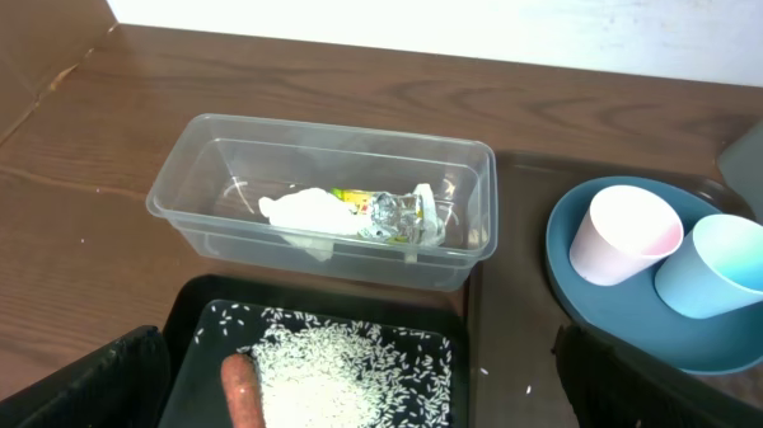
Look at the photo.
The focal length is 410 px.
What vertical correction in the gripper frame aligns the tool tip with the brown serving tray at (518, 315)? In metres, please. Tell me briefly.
It's 0.207 metres down.
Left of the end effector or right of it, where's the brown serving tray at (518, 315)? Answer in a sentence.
With respect to the fingers, the brown serving tray at (518, 315) is located on the right.
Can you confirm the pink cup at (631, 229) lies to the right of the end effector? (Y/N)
Y
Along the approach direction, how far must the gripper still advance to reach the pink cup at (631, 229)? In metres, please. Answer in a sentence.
Only counting the approach direction, the pink cup at (631, 229) is forward of the fingertip plane by 0.259 metres.
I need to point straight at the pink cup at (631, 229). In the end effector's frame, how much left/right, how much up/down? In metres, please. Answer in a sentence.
It's 0.252 metres right and 0.119 metres down in the gripper's frame.
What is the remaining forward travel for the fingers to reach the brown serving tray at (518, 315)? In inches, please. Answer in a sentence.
The fingertips would come level with the brown serving tray at (518, 315) after a forward move of 9.5 inches.
